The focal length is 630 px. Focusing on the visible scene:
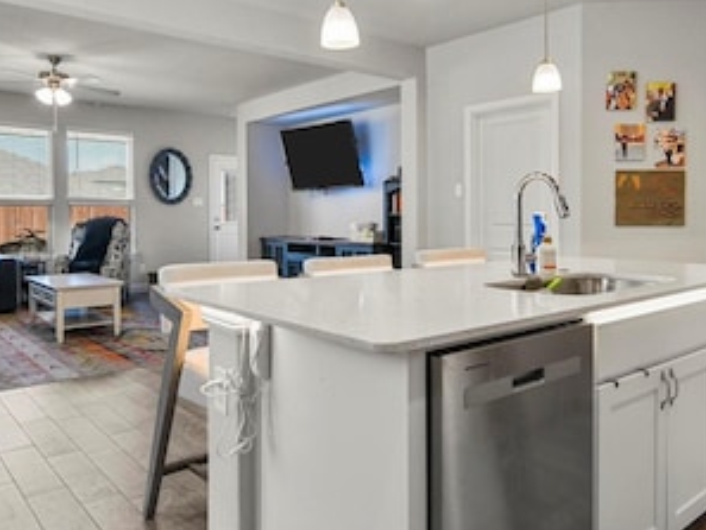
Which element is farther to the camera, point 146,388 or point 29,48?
point 29,48

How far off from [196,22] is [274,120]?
4068mm

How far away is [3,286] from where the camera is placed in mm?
6762

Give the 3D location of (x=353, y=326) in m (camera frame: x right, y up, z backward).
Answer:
(0.00, -0.12, -1.28)

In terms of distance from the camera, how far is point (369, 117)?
7.70m

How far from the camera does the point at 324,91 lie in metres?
6.71

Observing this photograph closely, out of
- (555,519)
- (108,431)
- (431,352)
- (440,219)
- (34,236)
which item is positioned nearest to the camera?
(431,352)

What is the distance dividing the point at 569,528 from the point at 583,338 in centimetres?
46

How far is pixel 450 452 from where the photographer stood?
4.14ft

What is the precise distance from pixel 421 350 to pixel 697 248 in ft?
12.5

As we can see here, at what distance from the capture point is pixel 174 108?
28.7 feet

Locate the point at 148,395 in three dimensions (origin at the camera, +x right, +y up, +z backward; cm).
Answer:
(-119, -75, -379)

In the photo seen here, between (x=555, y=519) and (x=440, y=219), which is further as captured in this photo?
(x=440, y=219)

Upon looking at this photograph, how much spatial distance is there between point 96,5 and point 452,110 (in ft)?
9.37

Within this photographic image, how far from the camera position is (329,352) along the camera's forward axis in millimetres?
1392

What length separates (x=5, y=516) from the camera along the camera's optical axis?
238 centimetres

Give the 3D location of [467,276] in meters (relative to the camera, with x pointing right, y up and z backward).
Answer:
(0.43, -0.04, -2.31)

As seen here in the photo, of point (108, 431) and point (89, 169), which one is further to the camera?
point (89, 169)

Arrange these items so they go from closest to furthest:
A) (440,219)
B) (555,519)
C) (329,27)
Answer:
(555,519) < (329,27) < (440,219)

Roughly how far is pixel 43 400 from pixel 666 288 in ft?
11.1

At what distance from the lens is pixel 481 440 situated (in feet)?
4.33

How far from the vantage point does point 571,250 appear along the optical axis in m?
4.35

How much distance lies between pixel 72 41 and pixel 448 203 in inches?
139
